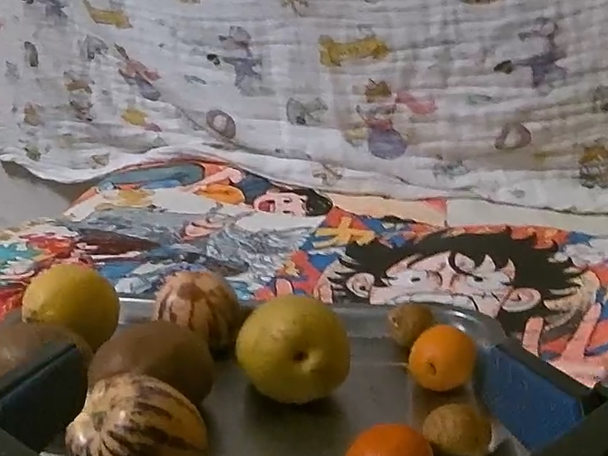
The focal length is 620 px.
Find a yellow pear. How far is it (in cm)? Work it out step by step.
Location: (294, 349)
Edge pixels: (254, 310), (334, 391)
Size in pixels = √((334 − 254)² + (391 − 310)²) = 114 px
True size ≈ 5.4 cm
Depth = focal length × true size ÷ size in pixels = 620 × 5.4 ÷ 114 = 29.4 cm
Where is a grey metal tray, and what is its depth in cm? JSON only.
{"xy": [379, 398], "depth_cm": 29.9}
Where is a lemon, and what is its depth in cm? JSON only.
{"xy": [71, 306], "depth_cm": 32.4}
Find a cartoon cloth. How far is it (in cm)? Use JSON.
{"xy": [445, 266], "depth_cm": 44.3}
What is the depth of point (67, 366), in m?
0.116
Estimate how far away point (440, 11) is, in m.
0.560
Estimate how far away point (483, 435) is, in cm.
23.2
